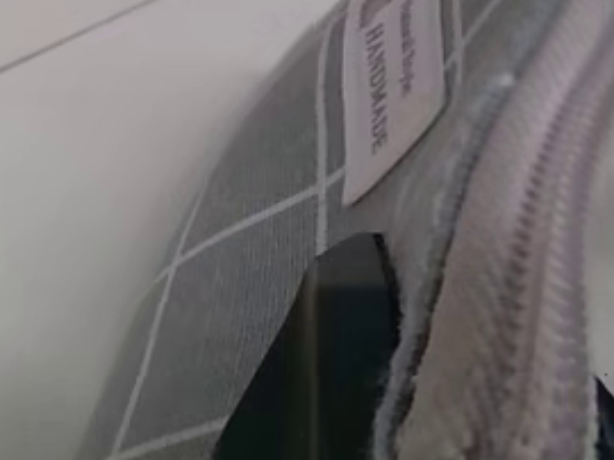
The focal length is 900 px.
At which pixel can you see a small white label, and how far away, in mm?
[387, 69], 128 mm

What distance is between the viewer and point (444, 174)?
71mm

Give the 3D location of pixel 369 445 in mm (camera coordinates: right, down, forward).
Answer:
(4, 15, 64)

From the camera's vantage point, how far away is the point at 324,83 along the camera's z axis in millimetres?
147

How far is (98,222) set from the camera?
214mm

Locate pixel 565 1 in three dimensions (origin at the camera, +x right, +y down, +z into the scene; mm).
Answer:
(25, -23, 87)

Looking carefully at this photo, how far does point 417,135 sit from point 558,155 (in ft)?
0.15

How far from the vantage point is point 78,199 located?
0.723 feet

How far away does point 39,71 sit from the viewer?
26.7 cm

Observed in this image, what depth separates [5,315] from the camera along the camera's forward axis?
0.618 feet

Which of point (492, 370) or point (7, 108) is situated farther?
point (7, 108)

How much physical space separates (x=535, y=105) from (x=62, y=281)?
0.14m

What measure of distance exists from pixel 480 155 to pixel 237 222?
0.273 feet

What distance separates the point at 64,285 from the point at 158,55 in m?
0.10

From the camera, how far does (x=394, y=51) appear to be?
129mm

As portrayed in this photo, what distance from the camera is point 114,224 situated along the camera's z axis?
0.700 ft
